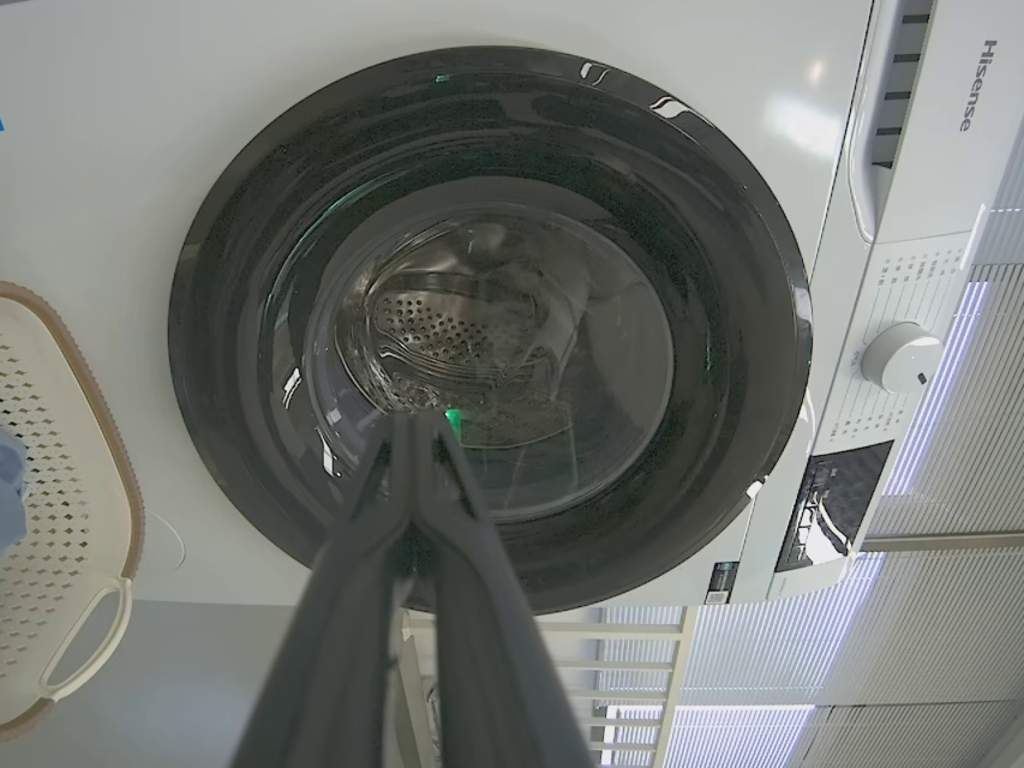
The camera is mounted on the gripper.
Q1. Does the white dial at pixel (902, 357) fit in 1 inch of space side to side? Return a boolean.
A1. false

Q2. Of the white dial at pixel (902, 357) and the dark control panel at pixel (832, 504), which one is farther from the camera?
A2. dark control panel

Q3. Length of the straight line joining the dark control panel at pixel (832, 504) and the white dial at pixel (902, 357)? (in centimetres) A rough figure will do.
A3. 17

